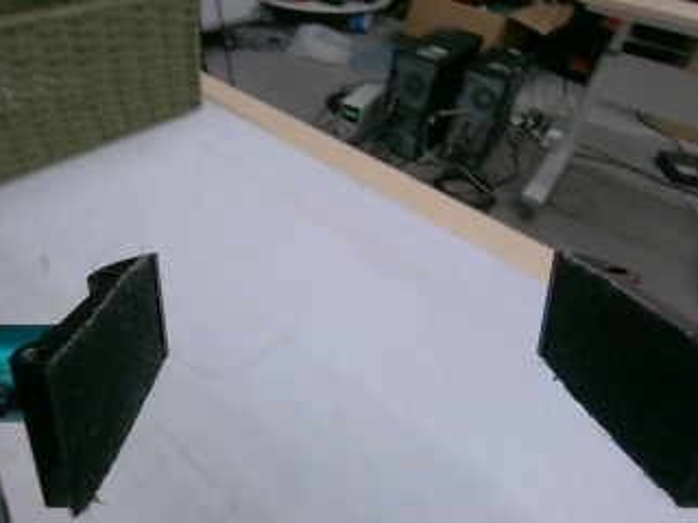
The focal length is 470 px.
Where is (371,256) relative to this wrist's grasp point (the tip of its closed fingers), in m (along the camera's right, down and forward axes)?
(0.019, -0.013, 0.250)

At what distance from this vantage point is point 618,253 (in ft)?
5.004

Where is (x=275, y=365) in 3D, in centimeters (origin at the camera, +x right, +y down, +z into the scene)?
(-4.4, 6.2, 27.9)

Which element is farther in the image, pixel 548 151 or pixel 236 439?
pixel 548 151

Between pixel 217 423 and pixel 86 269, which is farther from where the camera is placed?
pixel 86 269

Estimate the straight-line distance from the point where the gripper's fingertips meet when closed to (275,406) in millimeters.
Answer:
169

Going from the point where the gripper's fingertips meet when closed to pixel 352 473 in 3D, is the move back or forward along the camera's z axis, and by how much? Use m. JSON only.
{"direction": "forward", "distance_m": 0.128}

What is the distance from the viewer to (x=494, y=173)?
1774 millimetres

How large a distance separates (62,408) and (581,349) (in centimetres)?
8.9

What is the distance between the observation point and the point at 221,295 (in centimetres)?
31.2

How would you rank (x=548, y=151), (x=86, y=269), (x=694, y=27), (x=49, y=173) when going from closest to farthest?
(x=86, y=269) < (x=49, y=173) < (x=694, y=27) < (x=548, y=151)

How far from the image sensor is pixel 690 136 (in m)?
2.130

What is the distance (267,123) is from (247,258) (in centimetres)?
23.6

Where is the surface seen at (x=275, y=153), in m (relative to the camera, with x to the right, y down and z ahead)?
(-0.071, -0.104, 0.452)

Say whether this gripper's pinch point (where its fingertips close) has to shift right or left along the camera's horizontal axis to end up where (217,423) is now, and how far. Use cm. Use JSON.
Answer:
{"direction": "left", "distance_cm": 6.8}

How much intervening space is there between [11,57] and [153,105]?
0.444 feet

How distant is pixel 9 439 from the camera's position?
22.1cm

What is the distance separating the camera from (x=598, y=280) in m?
0.089

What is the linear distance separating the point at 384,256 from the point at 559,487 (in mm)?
183

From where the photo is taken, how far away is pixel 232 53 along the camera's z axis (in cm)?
232.1

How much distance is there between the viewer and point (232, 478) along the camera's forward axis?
0.228m

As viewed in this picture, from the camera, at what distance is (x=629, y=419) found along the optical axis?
0.268 ft

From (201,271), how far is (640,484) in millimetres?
285

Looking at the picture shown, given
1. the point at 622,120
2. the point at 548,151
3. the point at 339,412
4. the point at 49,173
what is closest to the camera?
the point at 339,412

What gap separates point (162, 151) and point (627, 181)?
186.4 centimetres

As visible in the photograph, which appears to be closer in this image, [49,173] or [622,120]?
[49,173]

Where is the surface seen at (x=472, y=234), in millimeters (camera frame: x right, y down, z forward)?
(104, -23, 416)
